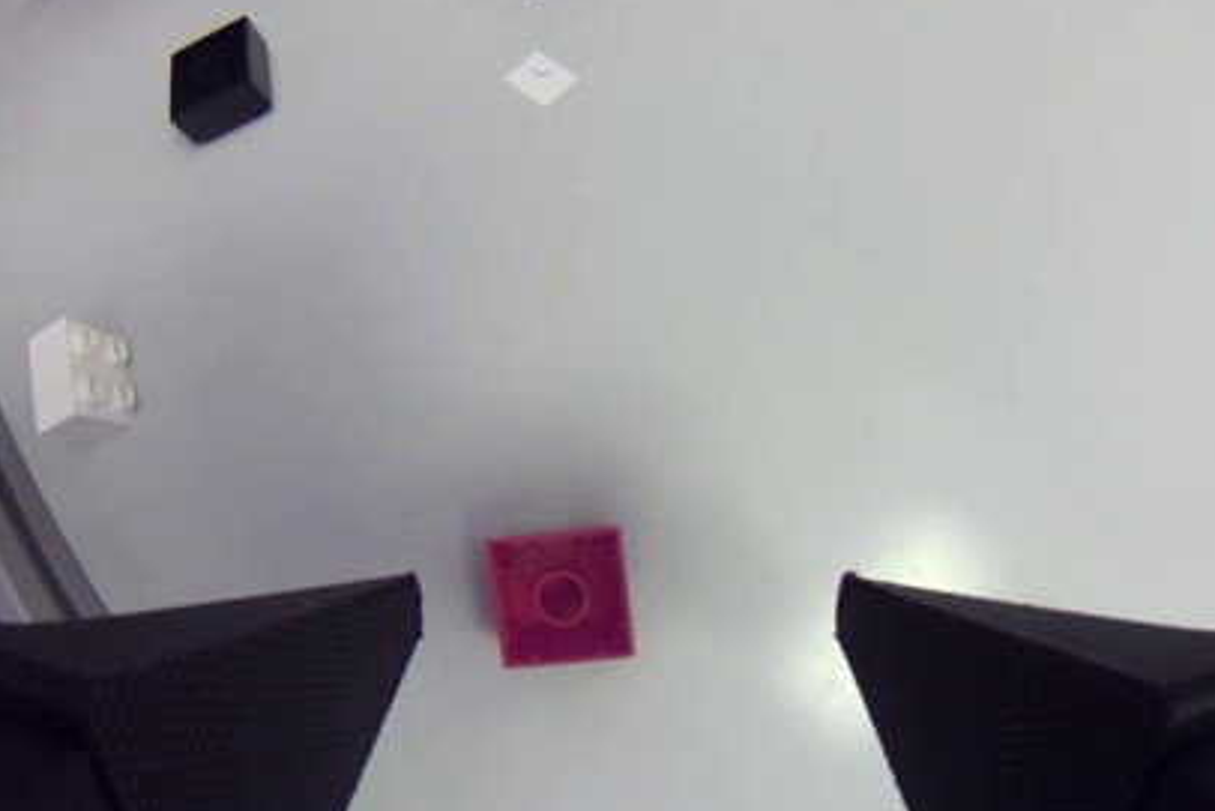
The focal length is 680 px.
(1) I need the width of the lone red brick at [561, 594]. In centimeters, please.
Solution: The lone red brick at [561, 594]: about 3 centimeters.
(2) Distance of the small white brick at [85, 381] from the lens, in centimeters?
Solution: I'd say 15 centimeters.
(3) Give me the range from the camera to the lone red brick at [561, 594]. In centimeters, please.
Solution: Approximately 16 centimeters.
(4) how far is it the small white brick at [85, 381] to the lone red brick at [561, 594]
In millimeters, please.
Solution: Roughly 154 millimeters in a straight line.
